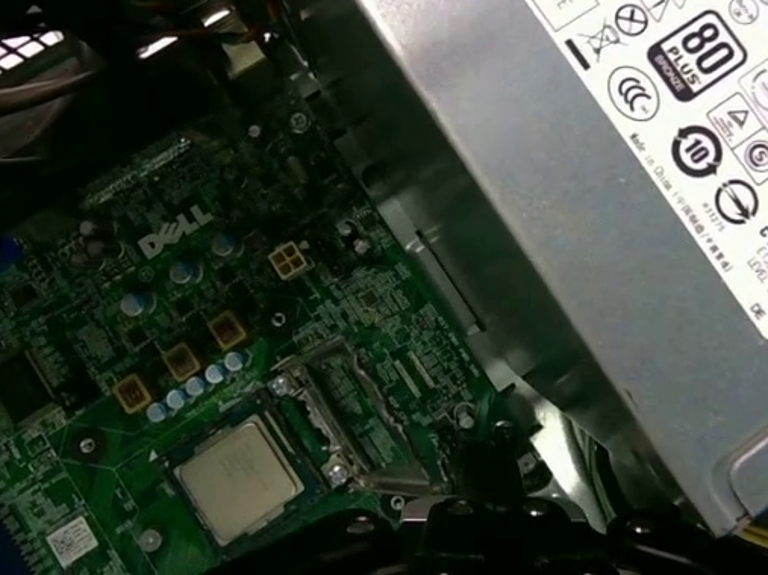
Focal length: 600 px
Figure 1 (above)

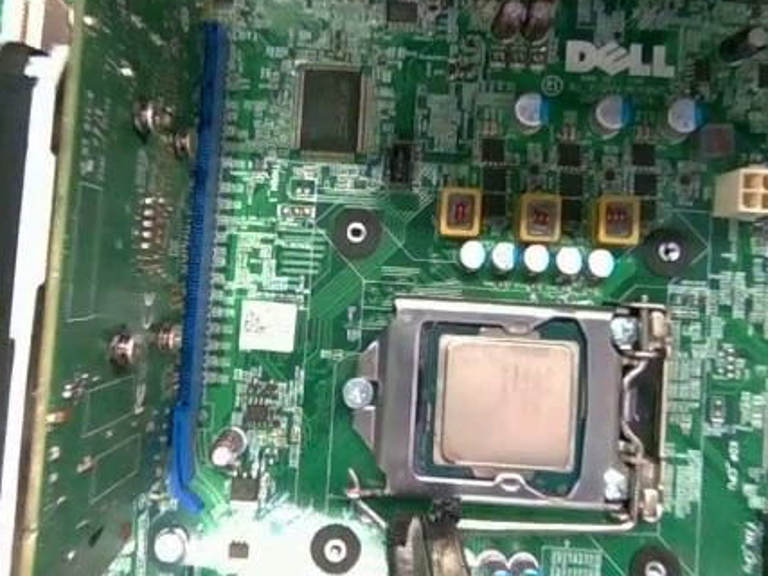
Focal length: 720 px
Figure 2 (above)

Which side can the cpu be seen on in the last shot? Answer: Right.
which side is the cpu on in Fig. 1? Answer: Left.
